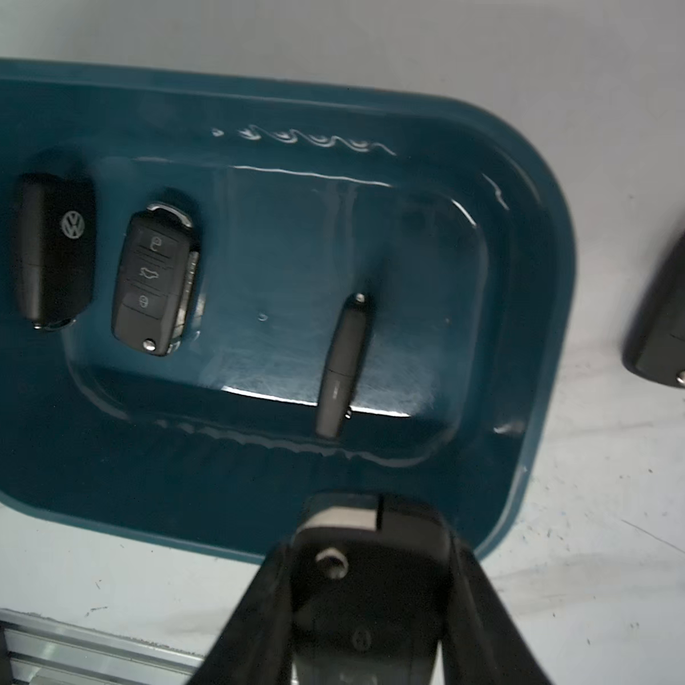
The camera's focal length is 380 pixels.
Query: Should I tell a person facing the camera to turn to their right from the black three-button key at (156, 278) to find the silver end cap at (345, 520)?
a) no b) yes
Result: a) no
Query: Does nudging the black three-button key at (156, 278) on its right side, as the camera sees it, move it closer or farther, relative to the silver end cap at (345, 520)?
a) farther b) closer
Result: a) farther
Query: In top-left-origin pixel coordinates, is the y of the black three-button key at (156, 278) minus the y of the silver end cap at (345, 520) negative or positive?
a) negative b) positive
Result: a) negative
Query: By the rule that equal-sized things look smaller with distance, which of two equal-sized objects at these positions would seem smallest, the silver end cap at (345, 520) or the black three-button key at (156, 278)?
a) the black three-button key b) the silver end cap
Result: a) the black three-button key
